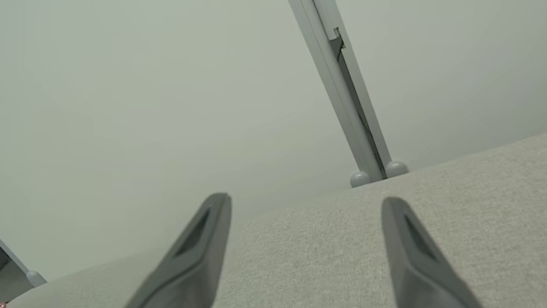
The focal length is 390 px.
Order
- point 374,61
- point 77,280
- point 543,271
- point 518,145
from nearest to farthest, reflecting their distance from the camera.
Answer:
1. point 543,271
2. point 518,145
3. point 77,280
4. point 374,61

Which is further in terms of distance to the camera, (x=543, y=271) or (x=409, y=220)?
(x=543, y=271)

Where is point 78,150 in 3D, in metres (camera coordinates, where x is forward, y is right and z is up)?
(0.852, -0.412, 0.007)

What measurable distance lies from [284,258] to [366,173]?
0.413 metres

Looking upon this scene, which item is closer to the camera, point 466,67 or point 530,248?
point 530,248

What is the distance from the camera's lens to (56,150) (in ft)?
2.842

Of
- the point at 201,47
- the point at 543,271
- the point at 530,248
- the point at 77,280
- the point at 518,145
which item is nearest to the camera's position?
the point at 543,271

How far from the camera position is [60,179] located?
2.961 feet

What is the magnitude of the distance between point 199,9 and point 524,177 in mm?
550

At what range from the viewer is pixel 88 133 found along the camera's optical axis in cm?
82.7

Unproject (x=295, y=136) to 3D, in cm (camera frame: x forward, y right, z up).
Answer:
(71.6, 4.2, 3.2)

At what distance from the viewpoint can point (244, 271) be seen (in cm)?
35.7

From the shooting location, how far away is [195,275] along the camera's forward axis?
0.259 feet

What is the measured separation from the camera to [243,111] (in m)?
0.718

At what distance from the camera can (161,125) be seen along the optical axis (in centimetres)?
77.5

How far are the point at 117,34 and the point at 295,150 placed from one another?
1.227 feet

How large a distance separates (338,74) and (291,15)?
0.120 m

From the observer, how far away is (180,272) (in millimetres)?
78

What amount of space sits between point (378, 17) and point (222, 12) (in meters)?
0.251

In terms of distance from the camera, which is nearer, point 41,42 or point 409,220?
point 409,220

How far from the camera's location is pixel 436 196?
33.4 centimetres

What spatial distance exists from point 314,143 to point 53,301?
1.549 feet

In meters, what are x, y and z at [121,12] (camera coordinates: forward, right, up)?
(0.693, -0.256, 0.239)
